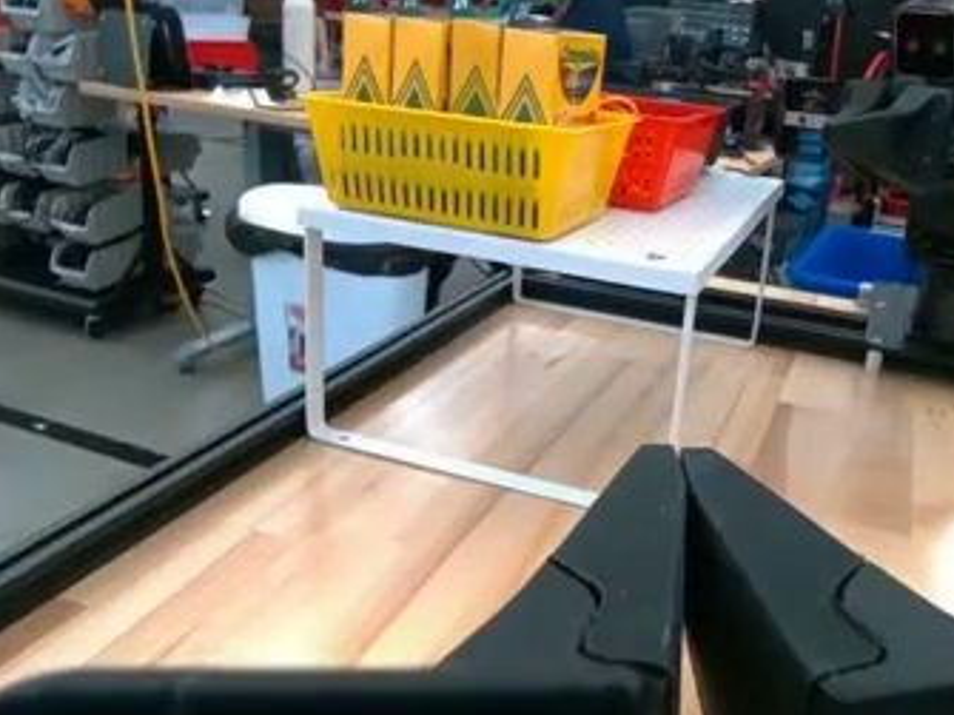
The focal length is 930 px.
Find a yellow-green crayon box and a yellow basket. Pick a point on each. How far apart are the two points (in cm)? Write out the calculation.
Yellow-green crayon box: at (422, 27), depth ≈ 44.4 cm
Yellow basket: at (422, 166), depth ≈ 45.1 cm
Gap across the image ≈ 6.6 cm
Depth gap = 45.1 - 44.4 = 0.7 cm
Total distance = √(gap across the image² + depth gap²) = √(6.6² + 0.7²) = 6.6 cm
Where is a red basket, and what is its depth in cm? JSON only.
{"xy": [676, 129], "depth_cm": 52.9}
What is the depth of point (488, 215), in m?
0.451
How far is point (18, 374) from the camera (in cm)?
247.3
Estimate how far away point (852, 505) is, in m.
0.517
